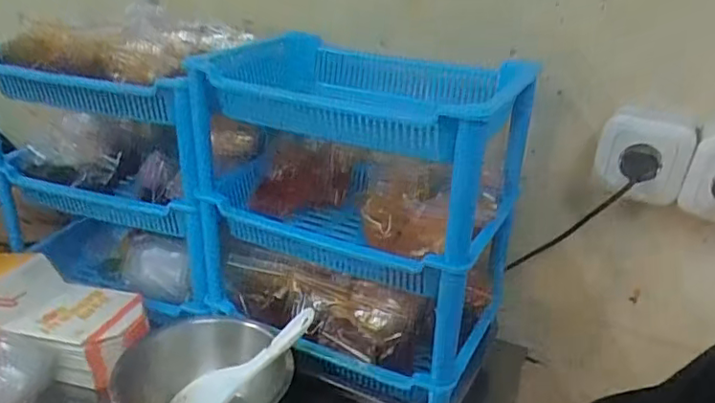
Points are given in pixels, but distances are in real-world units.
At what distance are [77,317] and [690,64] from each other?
679 mm

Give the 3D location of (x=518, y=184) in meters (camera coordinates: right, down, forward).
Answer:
(0.173, -0.018, 0.647)

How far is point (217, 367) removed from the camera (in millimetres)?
643

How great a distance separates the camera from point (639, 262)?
2.055 ft

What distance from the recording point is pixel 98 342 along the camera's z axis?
24.93 inches

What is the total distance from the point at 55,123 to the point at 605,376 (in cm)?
73.2

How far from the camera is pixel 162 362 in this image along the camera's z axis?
2.062ft

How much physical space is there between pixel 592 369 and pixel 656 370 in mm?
69

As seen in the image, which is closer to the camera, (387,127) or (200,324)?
(387,127)

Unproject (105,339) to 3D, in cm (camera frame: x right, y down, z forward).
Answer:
(-26.8, 14.7, 63.7)

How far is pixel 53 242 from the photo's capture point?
32.95 inches

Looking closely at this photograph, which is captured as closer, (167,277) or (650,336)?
(650,336)

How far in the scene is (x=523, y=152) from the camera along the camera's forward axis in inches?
24.70

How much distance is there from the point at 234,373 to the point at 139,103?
29.2cm

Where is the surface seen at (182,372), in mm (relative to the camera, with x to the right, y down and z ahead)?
(-185, 182, 632)

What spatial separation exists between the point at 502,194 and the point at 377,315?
0.613 ft

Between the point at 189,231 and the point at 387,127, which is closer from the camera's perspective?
the point at 387,127

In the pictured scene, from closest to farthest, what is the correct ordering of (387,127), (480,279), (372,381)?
(387,127)
(372,381)
(480,279)

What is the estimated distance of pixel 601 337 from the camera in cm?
68.7

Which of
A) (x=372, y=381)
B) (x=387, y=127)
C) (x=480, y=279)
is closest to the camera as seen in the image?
(x=387, y=127)

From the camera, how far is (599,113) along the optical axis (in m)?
0.594

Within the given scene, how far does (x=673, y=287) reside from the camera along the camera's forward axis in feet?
2.055

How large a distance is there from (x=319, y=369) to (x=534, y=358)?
27.9 centimetres
